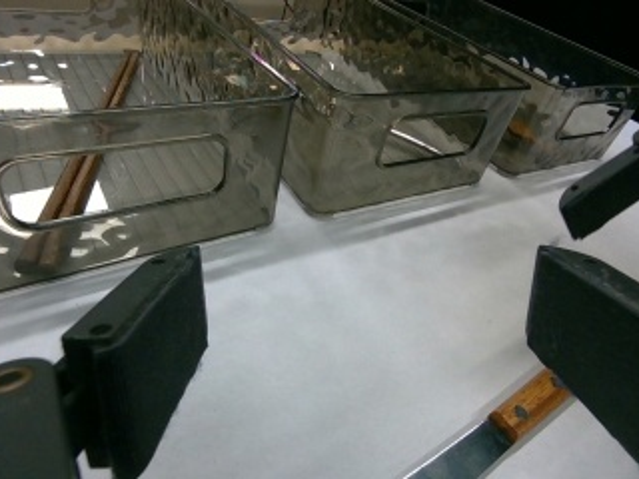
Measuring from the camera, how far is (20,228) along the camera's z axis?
0.532 feet

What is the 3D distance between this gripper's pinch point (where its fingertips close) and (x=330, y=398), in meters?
0.08

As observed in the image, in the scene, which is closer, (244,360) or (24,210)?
(244,360)

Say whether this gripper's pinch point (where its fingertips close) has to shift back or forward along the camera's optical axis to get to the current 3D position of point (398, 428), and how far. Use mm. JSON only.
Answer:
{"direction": "forward", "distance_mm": 51}

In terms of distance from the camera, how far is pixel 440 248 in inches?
10.03

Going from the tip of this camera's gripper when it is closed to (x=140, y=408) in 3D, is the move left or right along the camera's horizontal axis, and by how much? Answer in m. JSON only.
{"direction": "left", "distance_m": 0.042}

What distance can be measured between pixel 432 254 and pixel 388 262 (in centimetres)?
3.0

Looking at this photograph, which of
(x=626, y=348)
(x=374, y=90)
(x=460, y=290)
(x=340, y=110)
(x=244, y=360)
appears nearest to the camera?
(x=626, y=348)

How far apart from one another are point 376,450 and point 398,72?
0.32 meters

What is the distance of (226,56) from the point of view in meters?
0.25

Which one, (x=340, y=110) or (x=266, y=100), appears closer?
(x=266, y=100)

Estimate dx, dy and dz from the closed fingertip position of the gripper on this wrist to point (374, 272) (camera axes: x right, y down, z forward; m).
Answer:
(0.016, 0.010, 0.115)

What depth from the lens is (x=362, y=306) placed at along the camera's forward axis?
20.9 centimetres

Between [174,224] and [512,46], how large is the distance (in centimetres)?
43.6

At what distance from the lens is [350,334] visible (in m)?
0.19

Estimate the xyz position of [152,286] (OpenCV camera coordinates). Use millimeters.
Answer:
(-31, 9, 81)

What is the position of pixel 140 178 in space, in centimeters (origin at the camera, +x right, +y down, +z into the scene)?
(-10.1, -3.4, 24.8)

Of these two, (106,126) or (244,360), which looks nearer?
(106,126)

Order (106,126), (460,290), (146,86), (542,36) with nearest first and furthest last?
(106,126) < (460,290) < (146,86) < (542,36)

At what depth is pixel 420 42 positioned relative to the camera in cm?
35.4

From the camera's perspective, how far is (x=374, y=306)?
0.21 m

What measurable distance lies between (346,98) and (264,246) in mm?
85

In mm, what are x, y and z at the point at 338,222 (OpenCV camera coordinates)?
(11, -10, 255)

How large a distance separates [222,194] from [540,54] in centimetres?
39.9

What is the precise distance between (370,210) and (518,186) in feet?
0.46

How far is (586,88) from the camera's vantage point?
30.7 cm

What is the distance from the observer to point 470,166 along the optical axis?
0.30 metres
